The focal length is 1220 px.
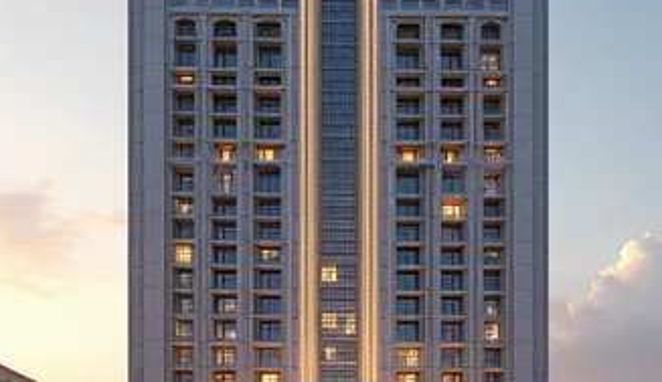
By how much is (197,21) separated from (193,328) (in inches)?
785

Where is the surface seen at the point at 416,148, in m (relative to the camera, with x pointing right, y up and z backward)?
(5.49, 2.74, -79.06)

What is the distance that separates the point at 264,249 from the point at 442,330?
12.5 metres

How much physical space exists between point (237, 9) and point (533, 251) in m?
24.7

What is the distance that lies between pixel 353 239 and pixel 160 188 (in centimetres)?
1262

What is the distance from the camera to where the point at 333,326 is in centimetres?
7712

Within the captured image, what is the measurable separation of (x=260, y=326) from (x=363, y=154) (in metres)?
12.8

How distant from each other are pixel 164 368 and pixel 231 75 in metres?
19.4

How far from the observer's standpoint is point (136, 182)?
78184mm

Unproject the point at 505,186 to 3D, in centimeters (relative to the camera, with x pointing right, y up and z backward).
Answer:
(1119, 26, -7854)

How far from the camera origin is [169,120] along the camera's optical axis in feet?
258

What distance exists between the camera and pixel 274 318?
76.7 m

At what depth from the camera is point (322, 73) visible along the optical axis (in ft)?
261

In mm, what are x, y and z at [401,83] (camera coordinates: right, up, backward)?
(4611, 6969, -79893)

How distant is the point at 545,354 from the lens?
7658 centimetres

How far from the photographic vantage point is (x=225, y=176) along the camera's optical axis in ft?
258

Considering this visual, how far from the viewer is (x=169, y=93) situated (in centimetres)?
7913

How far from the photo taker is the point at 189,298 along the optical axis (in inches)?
3037
